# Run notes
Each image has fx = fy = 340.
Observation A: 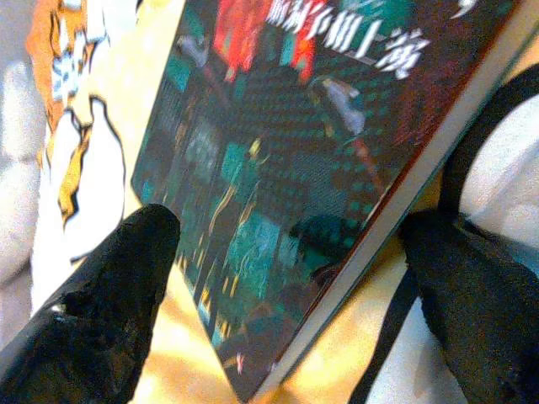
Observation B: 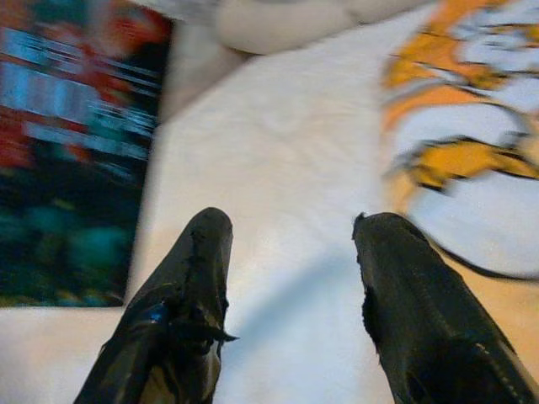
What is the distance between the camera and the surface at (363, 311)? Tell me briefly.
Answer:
Approximately 8.9 centimetres.
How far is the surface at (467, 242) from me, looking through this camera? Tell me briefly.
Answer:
Depth: 25.4 centimetres.
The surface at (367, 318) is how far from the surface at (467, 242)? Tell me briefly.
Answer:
Roughly 20.8 centimetres in a straight line.
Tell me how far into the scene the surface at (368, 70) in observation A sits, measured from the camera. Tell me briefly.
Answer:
Its depth is about 8.2 centimetres.
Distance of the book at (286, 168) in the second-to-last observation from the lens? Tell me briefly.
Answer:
10.9 centimetres.
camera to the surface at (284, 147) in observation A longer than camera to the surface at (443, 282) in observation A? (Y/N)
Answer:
Y
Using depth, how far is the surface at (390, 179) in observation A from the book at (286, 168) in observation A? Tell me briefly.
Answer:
Close to 3.7 centimetres.
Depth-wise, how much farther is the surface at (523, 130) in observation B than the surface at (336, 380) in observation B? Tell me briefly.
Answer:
Roughly 6.1 centimetres farther from the camera.
